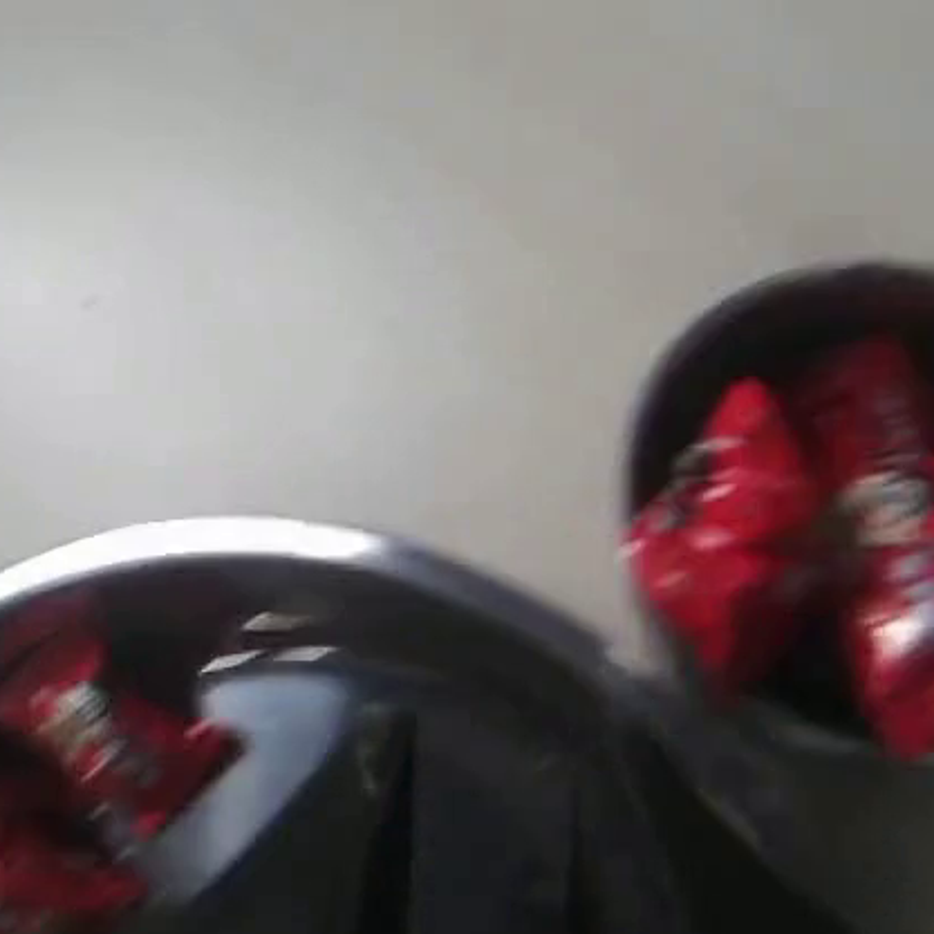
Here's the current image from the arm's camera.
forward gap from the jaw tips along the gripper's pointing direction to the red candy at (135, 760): 90 mm.
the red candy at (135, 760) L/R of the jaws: Left.
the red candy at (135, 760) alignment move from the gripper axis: Left by 72 mm, down by 57 mm.
